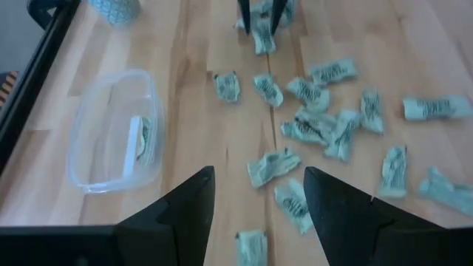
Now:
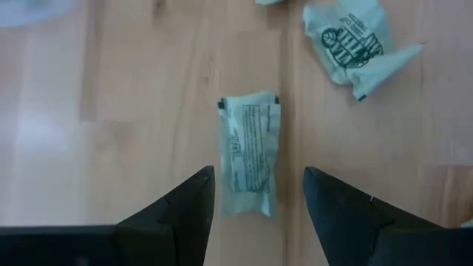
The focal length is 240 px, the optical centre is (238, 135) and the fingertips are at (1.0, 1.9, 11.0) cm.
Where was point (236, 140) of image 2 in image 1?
[246, 256]
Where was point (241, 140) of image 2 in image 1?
[248, 256]
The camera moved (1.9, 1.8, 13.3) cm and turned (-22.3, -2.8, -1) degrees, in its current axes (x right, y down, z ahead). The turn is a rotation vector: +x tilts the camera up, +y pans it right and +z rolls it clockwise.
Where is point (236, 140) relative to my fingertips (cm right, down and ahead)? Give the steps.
Match in image 1: (246, 256)
Lens distortion: small
Corrected for the turn = (246, 256) rotated by (22.3, 2.8, 1) degrees = (255, 154)
Disparity in x = 255 - 236 = 19 px
Pixels from centre = 255 - 238 = 17 px
Depth = (focal length * move right - pixels from centre * move ahead) / disparity = (240 * 1.9 - 17 * 13.3) / 19 = (456 - 226.1) / 19 = 229.9 / 19 = 12.1 cm
Right of the camera = (x - centre x) * depth / focal length = (236 - 238) * 12.1 / 240 = -0.1 cm
Down from the camera = (y - centre y) * depth / focal length = (140 - 135) * 12.1 / 240 = 0.3 cm
Offset = (right, down, depth) - fingertips = (-0.1, 0.3, 12.1) - (1.0, 1.9, 11.0) = (-1.1, -1.6, 1.1) cm
Would the fingertips close on that exact spot? no
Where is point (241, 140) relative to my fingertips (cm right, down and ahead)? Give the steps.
Match in image 1: (248, 256)
Lens distortion: small, but the point shifts too little to triangulate reliably
Depth by eye ~ 11.4 cm
Right of the camera = (x - centre x) * depth / focal length = (241 - 238) * 11.4 / 240 = 0.1 cm
Down from the camera = (y - centre y) * depth / focal length = (140 - 135) * 11.4 / 240 = 0.2 cm
Offset = (right, down, depth) - fingertips = (0.1, 0.2, 11.4) - (1.0, 1.9, 11.0) = (-0.9, -1.7, 0.4) cm
Would the fingertips close on that exact spot? maybe
